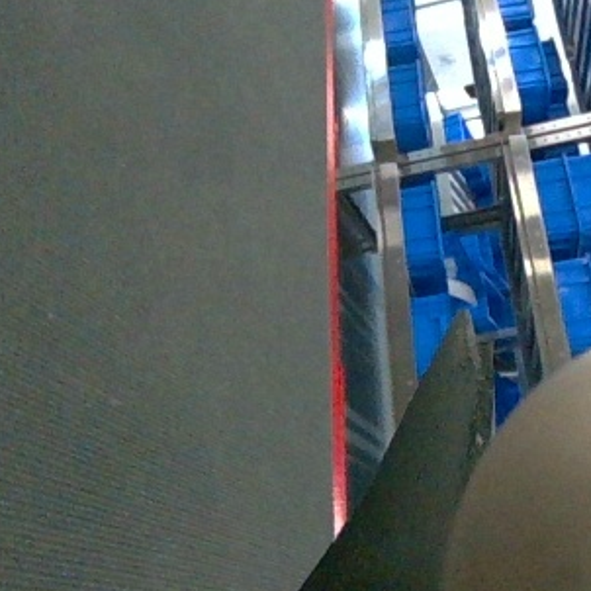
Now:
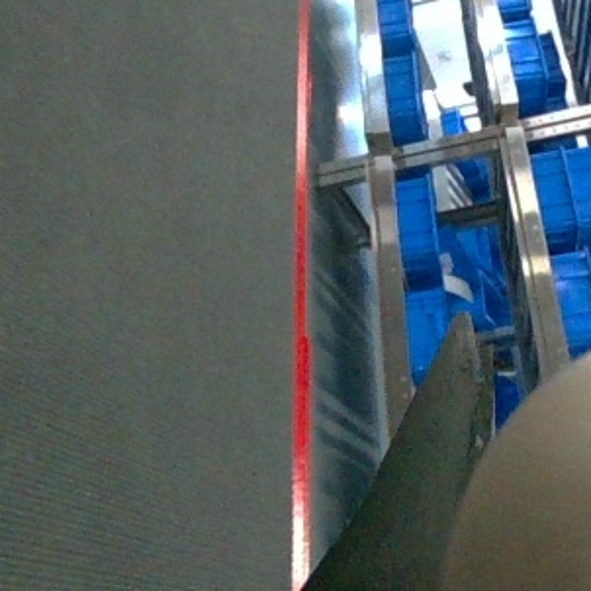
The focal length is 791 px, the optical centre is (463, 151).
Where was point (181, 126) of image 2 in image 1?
[233, 172]
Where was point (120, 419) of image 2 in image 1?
[198, 438]
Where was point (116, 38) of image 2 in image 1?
[183, 100]
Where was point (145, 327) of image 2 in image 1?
[213, 356]
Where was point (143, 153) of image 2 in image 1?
[207, 201]
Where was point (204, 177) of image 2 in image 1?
[253, 216]
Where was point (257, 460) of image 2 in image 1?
[301, 469]
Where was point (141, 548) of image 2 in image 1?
[217, 548]
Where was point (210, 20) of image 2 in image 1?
[253, 70]
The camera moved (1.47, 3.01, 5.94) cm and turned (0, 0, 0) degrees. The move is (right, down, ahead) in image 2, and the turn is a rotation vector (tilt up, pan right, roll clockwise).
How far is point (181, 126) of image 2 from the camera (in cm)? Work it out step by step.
Match in image 1: (233, 172)
Lens distortion: small
Corrected for the turn = (233, 172) rotated by (0, 0, 0) degrees = (233, 172)
Shift in x = 233 - 181 = 52 px
Pixels from centre = 233 - 463 = -230 px
Depth = (focal length * move right - pixels from centre * move ahead) / shift = (791 * 1.47 - (-230) * 5.94) / 52 = (1162.77 - (-1366.2)) / 52 = 2528.97 / 52 = 48.6 cm
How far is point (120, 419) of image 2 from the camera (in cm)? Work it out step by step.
Match in image 1: (198, 438)
Lens distortion: small
Corrected for the turn = (198, 438) rotated by (0, 0, 0) degrees = (198, 438)
Shift in x = 198 - 120 = 78 px
Pixels from centre = 198 - 463 = -265 px
Depth = (focal length * move right - pixels from centre * move ahead) / shift = (791 * 1.47 - (-265) * 5.94) / 78 = (1162.77 - (-1574.1)) / 78 = 2736.87 / 78 = 35.1 cm
